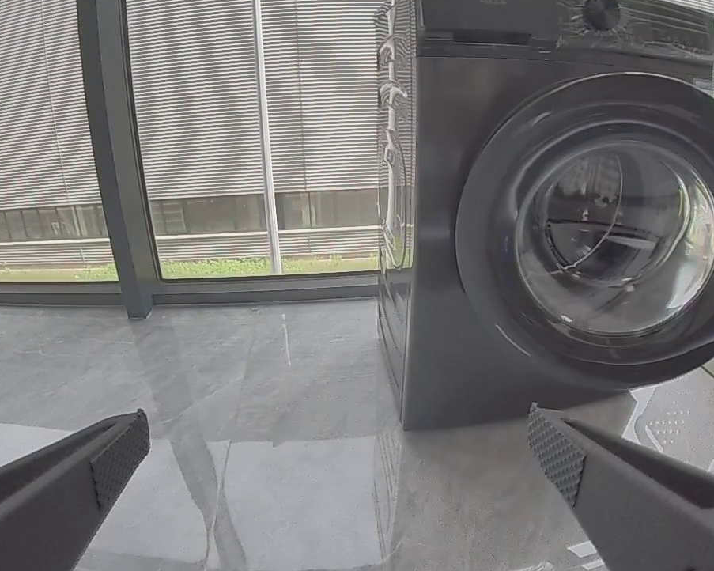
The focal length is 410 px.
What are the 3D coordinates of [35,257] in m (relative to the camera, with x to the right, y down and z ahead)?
(-1.185, -0.061, 1.275)

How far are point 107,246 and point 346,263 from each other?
2.735ft

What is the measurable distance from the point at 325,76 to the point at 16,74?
1030 millimetres

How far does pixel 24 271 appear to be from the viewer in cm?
129.3

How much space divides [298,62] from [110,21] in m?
0.562

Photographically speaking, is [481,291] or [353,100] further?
[353,100]

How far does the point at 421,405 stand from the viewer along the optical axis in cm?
80.7

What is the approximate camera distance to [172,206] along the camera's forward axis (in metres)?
1.237

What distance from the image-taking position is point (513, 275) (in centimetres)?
65.1

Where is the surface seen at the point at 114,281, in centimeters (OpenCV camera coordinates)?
(-86.2, 0.8, 133.8)

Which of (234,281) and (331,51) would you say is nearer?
(331,51)

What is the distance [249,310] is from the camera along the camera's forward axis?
51.30 inches

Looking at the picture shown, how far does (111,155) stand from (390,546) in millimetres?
1131

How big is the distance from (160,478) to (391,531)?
0.442 m

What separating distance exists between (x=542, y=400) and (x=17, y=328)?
154.6 centimetres

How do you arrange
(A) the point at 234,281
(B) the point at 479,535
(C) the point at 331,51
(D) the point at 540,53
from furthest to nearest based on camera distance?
(A) the point at 234,281
(C) the point at 331,51
(B) the point at 479,535
(D) the point at 540,53

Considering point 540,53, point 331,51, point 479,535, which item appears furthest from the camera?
point 331,51

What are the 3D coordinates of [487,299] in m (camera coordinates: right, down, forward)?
(0.210, 0.026, 0.659)

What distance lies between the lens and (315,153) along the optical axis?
3.953 ft

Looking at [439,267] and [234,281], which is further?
[234,281]

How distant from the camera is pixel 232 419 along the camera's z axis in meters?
0.892

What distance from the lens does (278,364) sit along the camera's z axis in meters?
1.068

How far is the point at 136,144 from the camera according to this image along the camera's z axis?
112.1 centimetres
